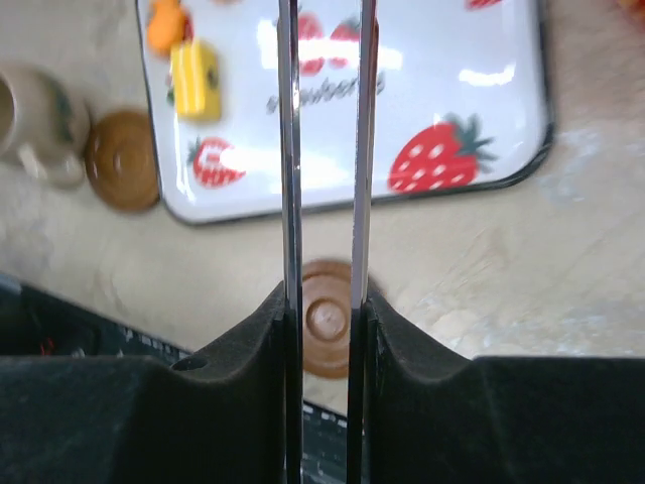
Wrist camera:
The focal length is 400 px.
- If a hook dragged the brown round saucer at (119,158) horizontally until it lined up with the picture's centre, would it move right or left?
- right
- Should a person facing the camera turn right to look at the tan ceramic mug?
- yes
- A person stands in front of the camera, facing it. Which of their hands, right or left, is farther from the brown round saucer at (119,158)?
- left
